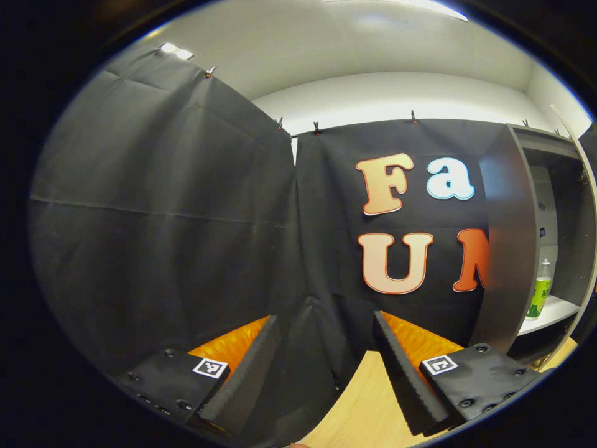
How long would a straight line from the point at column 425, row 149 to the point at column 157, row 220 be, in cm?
110.1 cm.
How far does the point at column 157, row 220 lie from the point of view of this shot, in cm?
37.0 cm.
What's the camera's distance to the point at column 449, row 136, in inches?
27.6 in.
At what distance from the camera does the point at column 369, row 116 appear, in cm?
95.7 cm.
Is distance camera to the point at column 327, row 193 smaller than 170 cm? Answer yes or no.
Yes.
